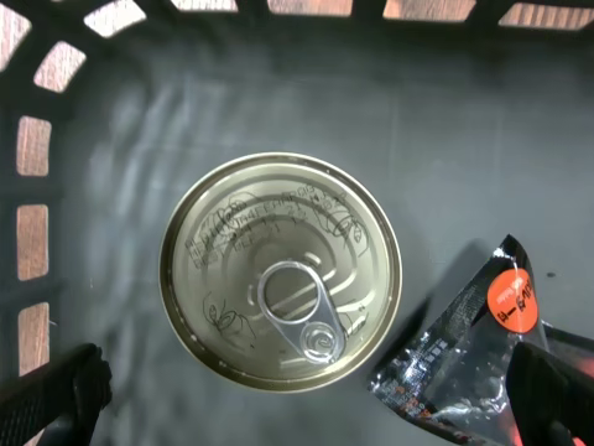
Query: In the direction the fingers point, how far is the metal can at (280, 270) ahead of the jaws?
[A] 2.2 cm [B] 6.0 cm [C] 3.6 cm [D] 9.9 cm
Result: [C] 3.6 cm
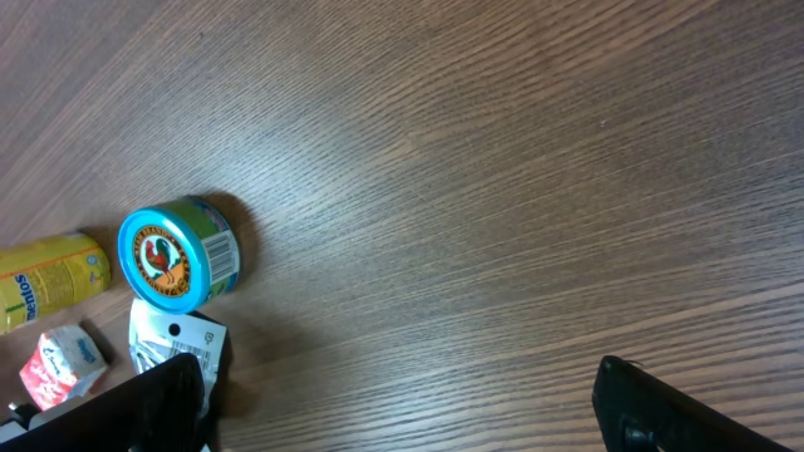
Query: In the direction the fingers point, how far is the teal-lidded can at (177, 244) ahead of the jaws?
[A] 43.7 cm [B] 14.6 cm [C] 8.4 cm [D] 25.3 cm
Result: [B] 14.6 cm
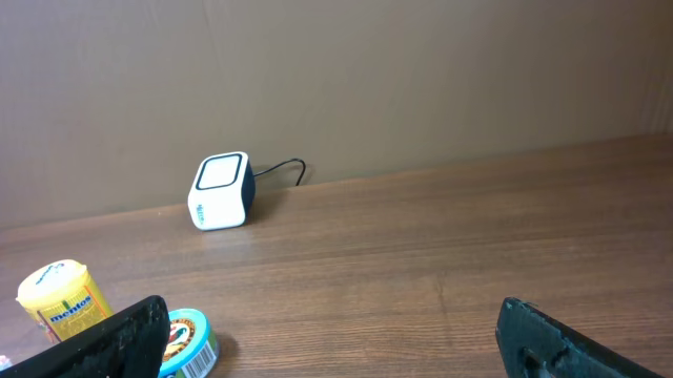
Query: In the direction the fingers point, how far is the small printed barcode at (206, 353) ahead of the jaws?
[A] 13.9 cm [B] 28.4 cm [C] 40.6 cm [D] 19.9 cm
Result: [A] 13.9 cm
